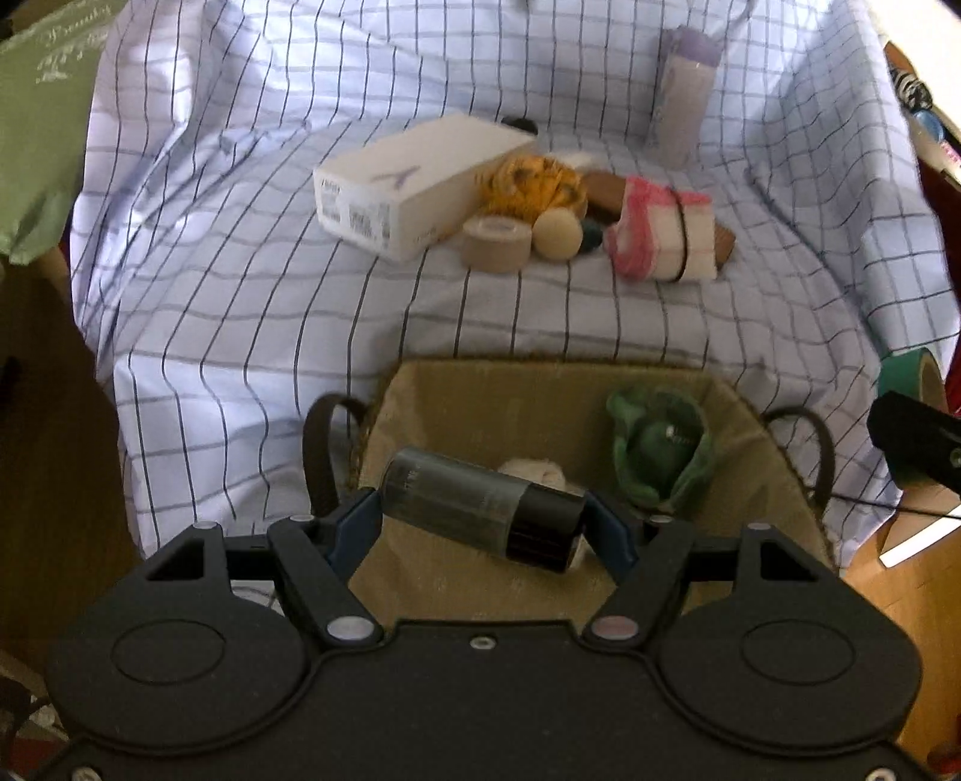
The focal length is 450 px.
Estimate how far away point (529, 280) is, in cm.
28.8
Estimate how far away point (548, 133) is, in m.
0.482
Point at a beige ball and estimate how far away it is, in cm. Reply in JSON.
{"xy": [555, 235], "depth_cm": 29.5}
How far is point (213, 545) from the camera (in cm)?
7.7
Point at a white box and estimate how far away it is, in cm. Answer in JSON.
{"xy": [415, 182], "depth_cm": 27.7}
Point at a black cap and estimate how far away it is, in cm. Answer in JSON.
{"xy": [546, 527], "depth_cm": 12.3}
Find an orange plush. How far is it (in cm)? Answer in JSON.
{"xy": [534, 182], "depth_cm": 31.0}
